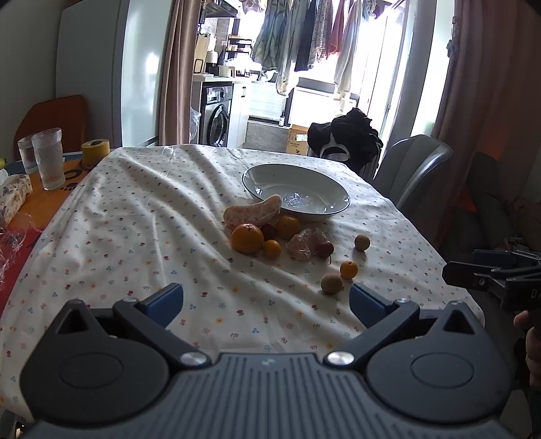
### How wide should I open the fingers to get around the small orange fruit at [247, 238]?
~0.044 m.

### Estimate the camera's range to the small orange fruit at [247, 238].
~0.328 m.

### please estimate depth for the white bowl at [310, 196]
~0.503 m.

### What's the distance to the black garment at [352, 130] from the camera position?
~1.302 m.

